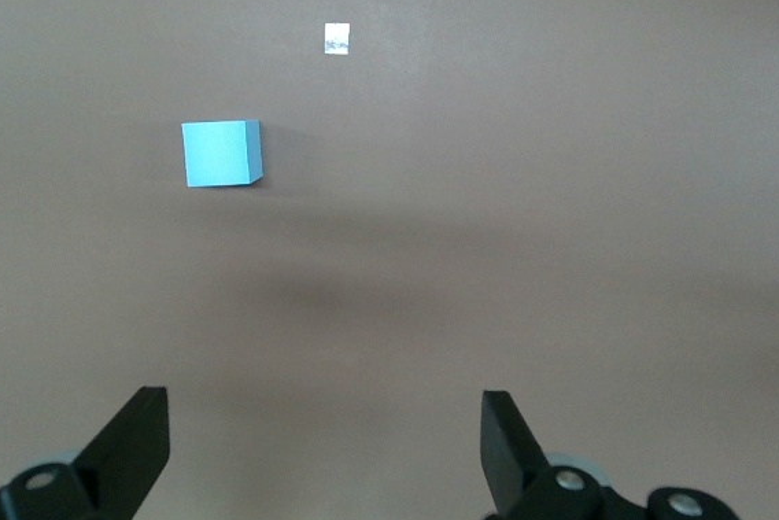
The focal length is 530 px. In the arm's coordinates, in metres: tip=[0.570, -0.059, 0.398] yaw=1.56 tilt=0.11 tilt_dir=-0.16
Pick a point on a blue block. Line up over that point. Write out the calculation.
Blue block: pixel (221, 148)
Where the gripper would land: (357, 183)
Offset right in the image ≈ -0.124 m
Offset up in the image ≈ 0.045 m
Image right, in the arm's axes = (cos(yaw), sin(yaw)) = (cos(1.56), sin(1.56)) = (0.011, 1.000)
Image up, in the arm's axes = (-sin(yaw), cos(yaw)) = (-1.000, 0.011)
Move = offset right × image right + offset up × image up = -0.124 × (0.011, 1.000) + 0.045 × (-1.000, 0.011) = (-0.046, -0.124) m
Goal = tip + move = (0.570, -0.059) + (-0.046, -0.124) = (0.524, -0.183) m
Distance to move = √((-0.046)² + (-0.124)²) = 0.132 m
Lined up before moving (within 0.02 m)? 0.132 ≥ 0.02, so no
